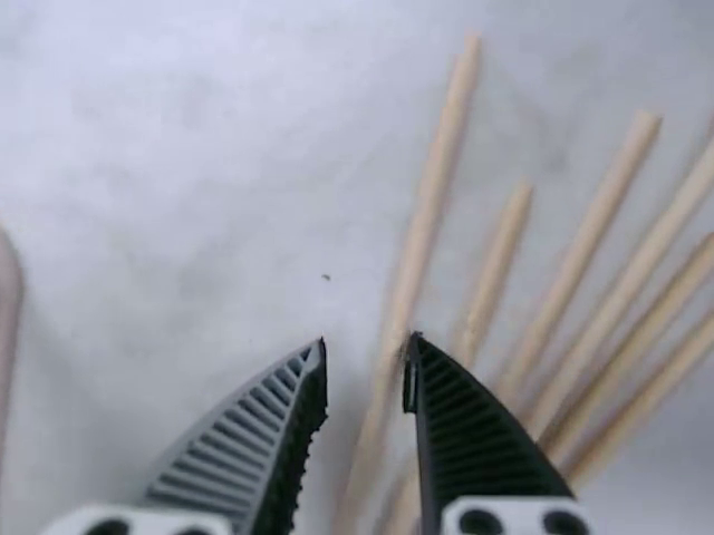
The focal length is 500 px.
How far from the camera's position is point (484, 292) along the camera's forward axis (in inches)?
4.86

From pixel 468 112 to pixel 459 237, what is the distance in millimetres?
29

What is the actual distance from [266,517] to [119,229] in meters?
0.08

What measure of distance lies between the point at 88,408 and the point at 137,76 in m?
0.09

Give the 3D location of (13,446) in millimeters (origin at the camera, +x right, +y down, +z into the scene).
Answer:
(-103, 53, 150)

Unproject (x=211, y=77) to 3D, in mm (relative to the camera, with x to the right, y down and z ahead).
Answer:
(-33, -44, 114)

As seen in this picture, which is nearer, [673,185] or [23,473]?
[673,185]

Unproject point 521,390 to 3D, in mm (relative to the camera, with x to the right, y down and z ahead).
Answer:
(42, 31, 131)

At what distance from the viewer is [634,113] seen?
108mm

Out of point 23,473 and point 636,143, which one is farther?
point 23,473

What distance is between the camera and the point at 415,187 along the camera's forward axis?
0.12 metres

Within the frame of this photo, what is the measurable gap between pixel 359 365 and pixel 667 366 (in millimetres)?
76

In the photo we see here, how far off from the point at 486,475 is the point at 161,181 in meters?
0.10

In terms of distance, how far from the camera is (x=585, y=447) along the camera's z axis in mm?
135

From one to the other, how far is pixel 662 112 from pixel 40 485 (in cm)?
19.8

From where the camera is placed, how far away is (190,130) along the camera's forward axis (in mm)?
118

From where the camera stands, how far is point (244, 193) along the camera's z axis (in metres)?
0.12

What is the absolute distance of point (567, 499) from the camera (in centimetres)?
7.9

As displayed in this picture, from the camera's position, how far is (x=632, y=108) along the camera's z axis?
4.25 inches

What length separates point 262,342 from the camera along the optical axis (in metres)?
0.13
